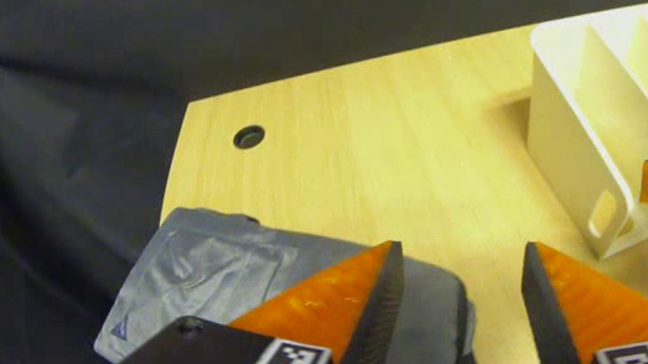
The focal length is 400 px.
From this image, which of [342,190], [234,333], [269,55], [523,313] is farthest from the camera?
[269,55]

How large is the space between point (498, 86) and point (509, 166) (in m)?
0.18

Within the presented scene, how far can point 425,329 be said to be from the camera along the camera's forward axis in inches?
13.96

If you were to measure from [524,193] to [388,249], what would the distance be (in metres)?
0.38

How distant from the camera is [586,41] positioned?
0.36 m

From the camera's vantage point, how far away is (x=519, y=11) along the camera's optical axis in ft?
1.99

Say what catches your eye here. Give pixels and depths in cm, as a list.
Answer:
- grey schoolbag (226, 265): 44.9 cm
- wooden table (387, 154): 56.3 cm

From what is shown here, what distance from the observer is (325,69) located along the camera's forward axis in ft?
2.40

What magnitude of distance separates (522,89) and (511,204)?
0.803 ft

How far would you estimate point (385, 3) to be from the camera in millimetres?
599

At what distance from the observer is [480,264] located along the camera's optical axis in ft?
1.40

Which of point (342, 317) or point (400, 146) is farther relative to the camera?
point (400, 146)

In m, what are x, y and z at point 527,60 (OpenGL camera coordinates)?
(0.353, 0.239, -0.596)

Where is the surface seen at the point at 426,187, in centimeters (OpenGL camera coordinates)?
(13.4, -1.0, -51.1)

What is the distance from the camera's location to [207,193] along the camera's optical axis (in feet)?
2.03

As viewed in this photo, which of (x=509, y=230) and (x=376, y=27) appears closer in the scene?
(x=509, y=230)

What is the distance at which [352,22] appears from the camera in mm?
633

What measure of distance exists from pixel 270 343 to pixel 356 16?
2.119ft
